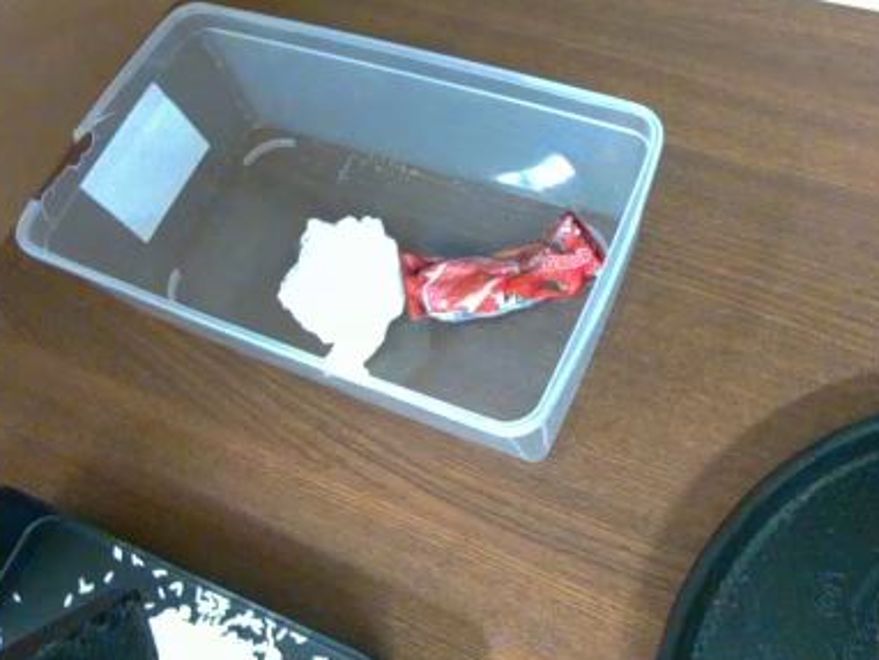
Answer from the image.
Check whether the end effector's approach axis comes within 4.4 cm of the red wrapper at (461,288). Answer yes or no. no
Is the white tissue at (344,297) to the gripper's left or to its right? The white tissue at (344,297)? left.
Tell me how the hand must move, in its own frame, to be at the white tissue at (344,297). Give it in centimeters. The gripper should go 10.6 cm left, 8.9 cm down and 34.4 cm forward.
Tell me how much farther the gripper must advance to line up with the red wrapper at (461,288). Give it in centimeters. Roughly 33.8 cm ahead of the tips.
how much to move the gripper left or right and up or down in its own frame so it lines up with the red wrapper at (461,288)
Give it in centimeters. In the gripper frame, pointing the fingers straight at the red wrapper at (461,288) calls for a shift of 3.6 cm left and 8.1 cm down.
